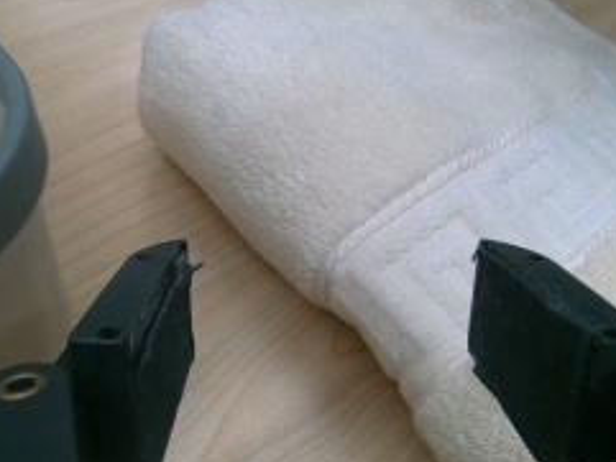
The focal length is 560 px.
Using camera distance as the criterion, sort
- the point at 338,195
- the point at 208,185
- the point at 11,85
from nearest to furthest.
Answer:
the point at 11,85 → the point at 338,195 → the point at 208,185

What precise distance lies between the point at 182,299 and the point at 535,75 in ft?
0.565

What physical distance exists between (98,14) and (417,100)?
0.180m

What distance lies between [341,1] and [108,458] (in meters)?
0.188

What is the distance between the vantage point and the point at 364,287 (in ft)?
0.504

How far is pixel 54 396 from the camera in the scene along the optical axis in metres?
0.061

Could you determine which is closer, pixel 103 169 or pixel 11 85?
pixel 11 85

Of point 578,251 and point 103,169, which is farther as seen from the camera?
point 103,169

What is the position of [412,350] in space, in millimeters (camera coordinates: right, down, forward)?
(27, 32, 147)

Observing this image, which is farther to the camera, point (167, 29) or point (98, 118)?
point (98, 118)

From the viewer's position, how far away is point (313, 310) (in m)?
0.190

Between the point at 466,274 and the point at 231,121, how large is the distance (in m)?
0.084

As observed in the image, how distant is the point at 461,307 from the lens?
152 mm

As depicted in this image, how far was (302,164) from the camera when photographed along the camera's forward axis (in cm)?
16.4

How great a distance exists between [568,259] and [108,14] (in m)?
0.239

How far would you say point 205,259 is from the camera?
0.196 meters

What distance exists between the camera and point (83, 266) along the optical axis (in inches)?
7.37

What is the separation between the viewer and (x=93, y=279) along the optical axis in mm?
185

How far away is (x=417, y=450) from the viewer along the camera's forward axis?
165mm

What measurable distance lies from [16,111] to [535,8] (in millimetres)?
215

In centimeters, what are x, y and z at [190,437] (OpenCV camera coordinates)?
(-3.4, 6.0, 15.8)

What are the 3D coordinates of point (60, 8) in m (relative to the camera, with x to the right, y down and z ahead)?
(-0.125, -0.112, 0.275)

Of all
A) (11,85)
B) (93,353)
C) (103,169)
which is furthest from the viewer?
(103,169)
